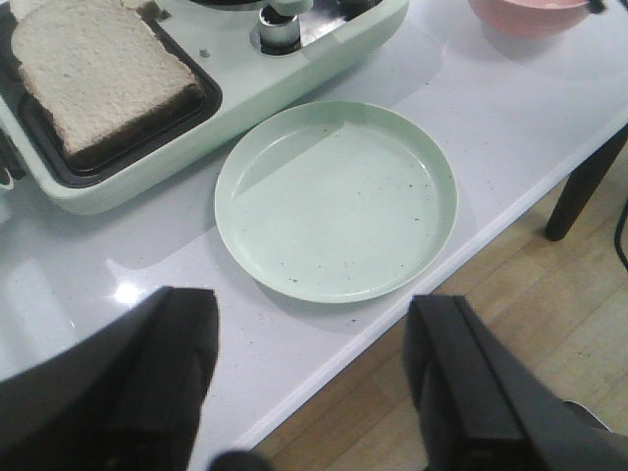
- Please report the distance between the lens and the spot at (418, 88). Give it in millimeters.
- 447 mm
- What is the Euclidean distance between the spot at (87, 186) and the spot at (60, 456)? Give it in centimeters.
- 30 cm
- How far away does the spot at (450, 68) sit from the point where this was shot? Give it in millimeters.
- 459 mm
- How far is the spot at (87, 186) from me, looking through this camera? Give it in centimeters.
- 34 cm
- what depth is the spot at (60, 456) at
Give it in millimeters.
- 66 mm
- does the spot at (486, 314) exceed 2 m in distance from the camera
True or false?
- false
